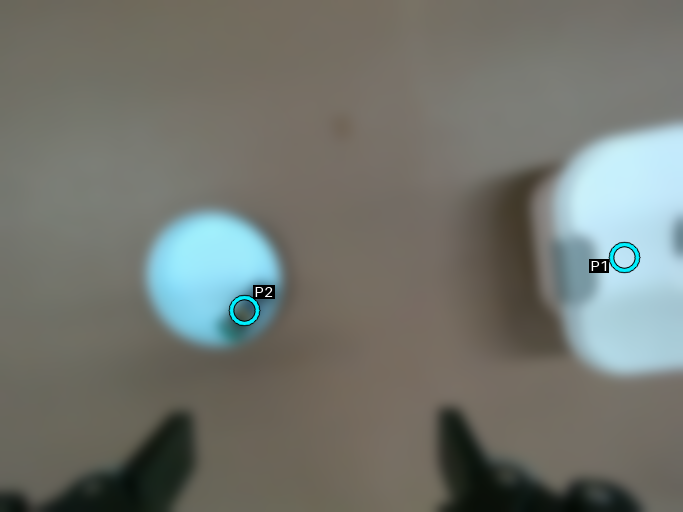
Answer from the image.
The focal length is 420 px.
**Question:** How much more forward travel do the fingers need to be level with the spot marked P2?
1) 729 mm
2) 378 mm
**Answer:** 2

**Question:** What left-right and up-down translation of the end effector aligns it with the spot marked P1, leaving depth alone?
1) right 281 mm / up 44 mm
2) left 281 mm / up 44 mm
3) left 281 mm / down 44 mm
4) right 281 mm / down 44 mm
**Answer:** 1

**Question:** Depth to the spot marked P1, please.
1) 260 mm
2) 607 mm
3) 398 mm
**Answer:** 3

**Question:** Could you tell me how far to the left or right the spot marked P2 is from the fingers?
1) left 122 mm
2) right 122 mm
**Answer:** 1

